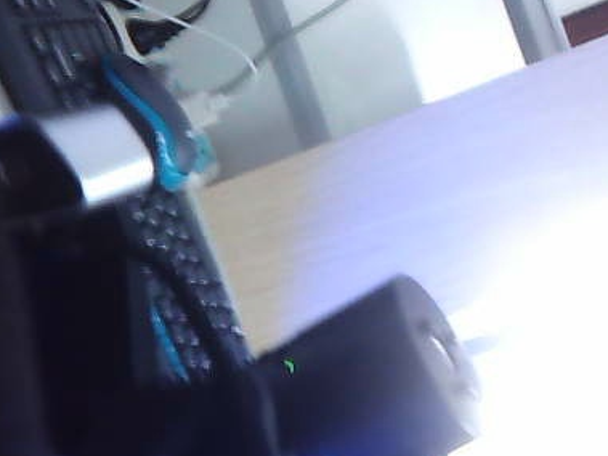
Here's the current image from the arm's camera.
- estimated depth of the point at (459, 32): 31.1 in
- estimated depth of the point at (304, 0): 32.8 in
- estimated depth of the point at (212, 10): 33.1 in
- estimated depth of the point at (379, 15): 32.0 in
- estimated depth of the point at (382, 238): 27.4 in
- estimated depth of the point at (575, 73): 25.5 in
